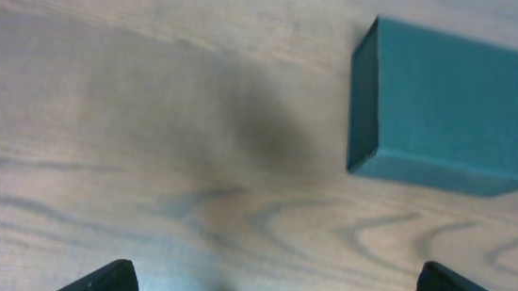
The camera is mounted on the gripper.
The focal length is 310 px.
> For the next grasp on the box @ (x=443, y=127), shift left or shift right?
Right.
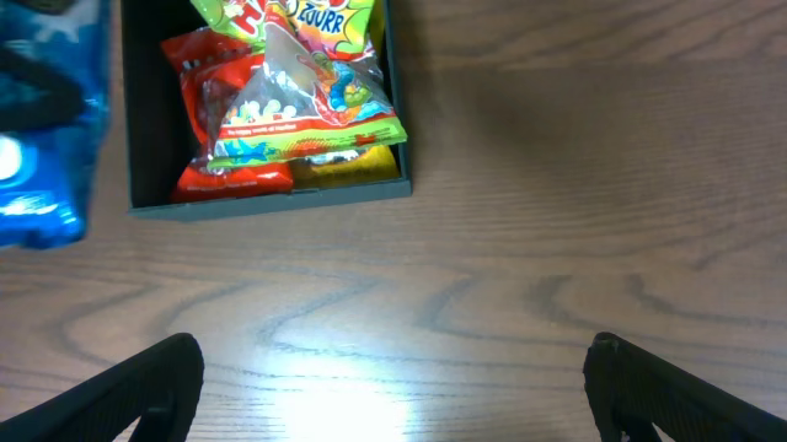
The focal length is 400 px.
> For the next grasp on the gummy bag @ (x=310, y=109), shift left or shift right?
Left.
